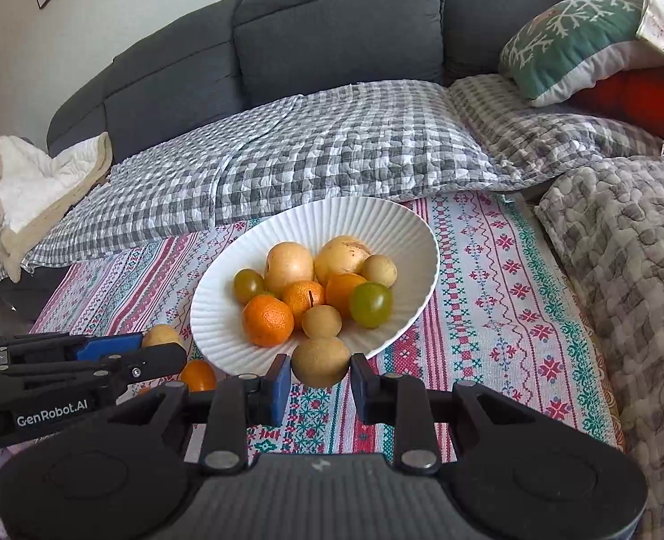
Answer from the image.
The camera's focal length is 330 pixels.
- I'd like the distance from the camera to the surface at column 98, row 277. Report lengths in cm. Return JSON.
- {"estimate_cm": 46.1}
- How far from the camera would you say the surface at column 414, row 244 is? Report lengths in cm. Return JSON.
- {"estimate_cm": 26.6}
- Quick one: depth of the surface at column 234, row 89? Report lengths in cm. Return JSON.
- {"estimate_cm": 85.1}
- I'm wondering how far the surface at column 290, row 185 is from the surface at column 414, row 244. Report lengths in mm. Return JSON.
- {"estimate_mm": 203}
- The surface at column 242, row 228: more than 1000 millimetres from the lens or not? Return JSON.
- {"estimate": false}
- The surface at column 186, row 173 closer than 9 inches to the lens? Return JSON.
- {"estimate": false}
